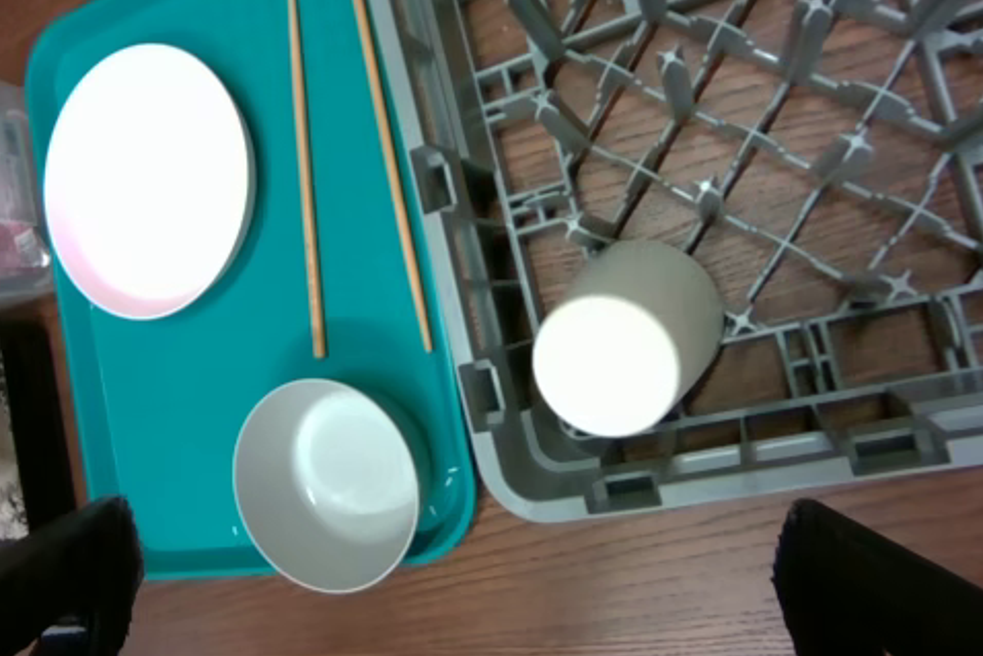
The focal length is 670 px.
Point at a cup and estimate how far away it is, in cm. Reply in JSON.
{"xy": [628, 342], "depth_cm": 24.6}
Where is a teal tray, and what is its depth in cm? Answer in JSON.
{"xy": [175, 375], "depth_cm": 47.0}
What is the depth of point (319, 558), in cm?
39.2
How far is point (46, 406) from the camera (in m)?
0.505
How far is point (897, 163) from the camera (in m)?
0.301
